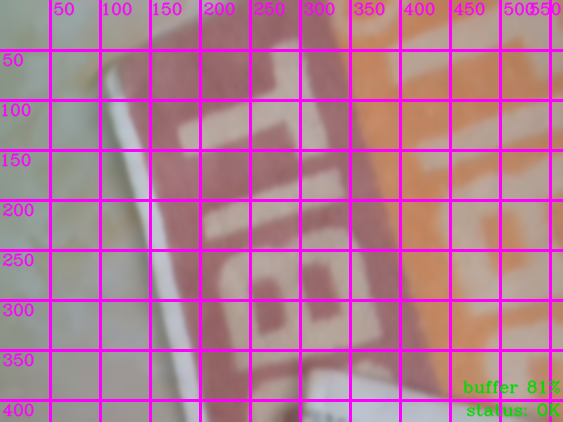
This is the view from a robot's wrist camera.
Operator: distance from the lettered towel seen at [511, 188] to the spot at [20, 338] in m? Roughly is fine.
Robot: 0.16 m
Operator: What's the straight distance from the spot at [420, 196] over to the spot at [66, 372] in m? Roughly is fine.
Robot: 0.12 m
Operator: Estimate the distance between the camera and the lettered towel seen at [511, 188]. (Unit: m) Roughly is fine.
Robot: 0.20 m
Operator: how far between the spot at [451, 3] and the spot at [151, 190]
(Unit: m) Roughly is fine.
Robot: 0.10 m
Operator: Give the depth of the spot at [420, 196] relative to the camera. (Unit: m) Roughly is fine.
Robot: 0.20 m
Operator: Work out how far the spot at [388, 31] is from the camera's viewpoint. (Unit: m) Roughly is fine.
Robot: 0.21 m
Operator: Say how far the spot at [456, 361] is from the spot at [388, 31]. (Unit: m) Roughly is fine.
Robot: 0.10 m
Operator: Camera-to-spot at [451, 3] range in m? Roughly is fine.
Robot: 0.22 m
